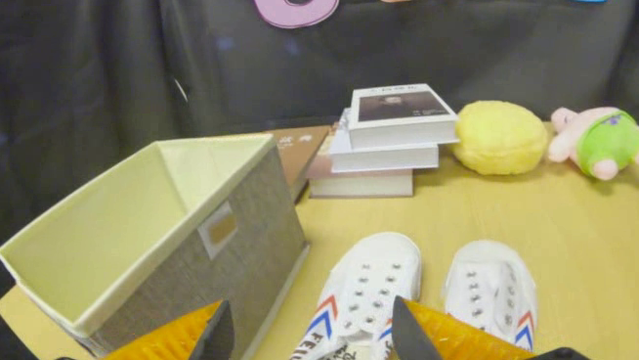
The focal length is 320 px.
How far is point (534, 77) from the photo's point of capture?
28.41 inches

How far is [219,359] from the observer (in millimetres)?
106

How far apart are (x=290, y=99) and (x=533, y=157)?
0.79 m

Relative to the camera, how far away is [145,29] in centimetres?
85.7

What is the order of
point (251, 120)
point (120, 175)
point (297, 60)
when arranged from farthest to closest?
1. point (251, 120)
2. point (297, 60)
3. point (120, 175)

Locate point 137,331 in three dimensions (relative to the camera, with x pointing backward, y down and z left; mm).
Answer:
(-142, 99, 104)

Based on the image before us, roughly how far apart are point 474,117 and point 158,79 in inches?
38.26

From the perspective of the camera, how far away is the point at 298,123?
1.07 m

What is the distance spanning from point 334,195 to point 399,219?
0.409 feet

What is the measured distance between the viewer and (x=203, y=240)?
21.0 cm

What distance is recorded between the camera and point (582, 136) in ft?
1.29

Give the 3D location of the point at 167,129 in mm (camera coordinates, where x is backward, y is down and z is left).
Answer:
(-1028, -204, 533)

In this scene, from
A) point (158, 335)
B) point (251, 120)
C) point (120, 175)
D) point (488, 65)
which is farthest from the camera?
point (251, 120)

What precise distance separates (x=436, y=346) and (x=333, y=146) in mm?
453

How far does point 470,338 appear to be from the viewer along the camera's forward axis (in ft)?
0.32

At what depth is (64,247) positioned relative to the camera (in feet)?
0.83

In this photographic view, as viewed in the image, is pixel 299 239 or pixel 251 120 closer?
pixel 299 239

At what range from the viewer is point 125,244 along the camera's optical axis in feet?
1.12

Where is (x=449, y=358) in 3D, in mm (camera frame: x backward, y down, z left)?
(-86, 69, -44)

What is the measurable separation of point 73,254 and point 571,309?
0.53 meters

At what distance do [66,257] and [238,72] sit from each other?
36.50 inches

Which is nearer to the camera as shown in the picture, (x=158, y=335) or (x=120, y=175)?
(x=158, y=335)

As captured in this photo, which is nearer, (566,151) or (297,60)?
(566,151)
